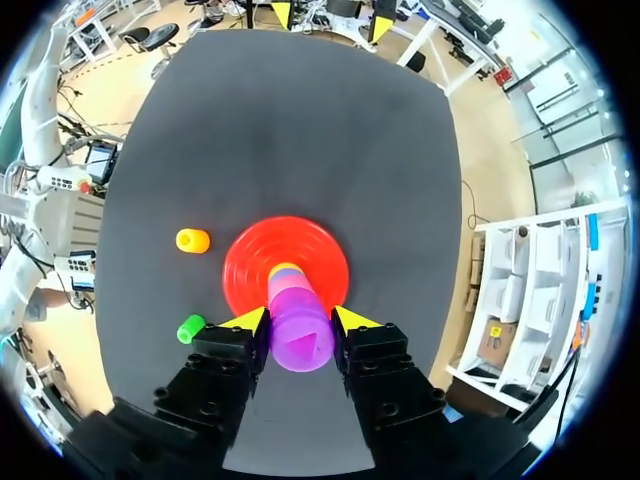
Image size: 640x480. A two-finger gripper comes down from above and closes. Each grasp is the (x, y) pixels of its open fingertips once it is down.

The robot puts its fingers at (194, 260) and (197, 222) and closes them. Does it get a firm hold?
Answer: Yes

